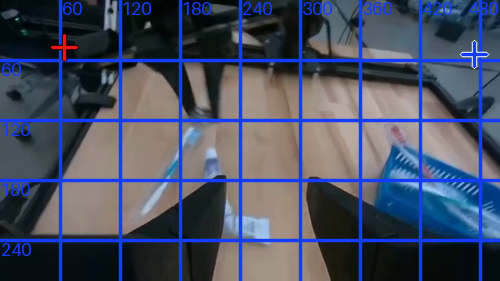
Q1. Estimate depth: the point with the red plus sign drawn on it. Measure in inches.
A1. The point with the red plus sign drawn on it lies at roughly 20.5 inches from the camera.

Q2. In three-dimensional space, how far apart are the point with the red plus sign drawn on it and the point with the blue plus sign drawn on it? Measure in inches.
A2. Measured point to point, the point with the red plus sign drawn on it and the point with the blue plus sign drawn on it are 165.3 inches apart.

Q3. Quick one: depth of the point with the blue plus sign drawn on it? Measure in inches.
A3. The distance between the lens and the point with the blue plus sign drawn on it is 122.2 inches.

